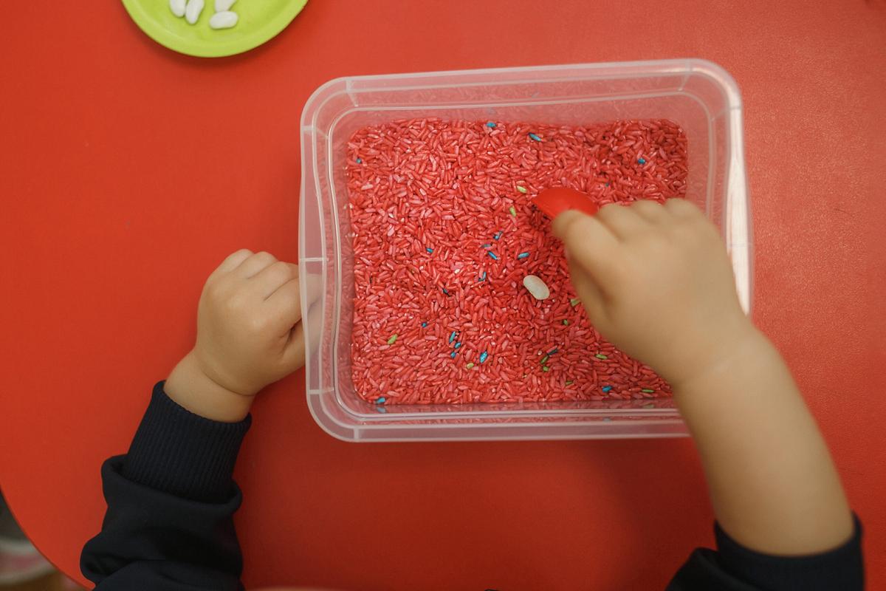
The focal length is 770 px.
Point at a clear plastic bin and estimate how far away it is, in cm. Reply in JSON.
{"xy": [500, 102], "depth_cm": 50.3}
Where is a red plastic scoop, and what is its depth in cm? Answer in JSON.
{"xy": [563, 201], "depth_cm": 47.0}
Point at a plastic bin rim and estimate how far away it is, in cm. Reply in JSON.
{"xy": [602, 68], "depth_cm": 47.2}
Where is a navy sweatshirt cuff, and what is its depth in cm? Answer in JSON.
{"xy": [184, 451], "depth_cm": 50.5}
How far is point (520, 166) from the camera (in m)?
0.507
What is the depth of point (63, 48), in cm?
55.8
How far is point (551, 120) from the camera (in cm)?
51.3
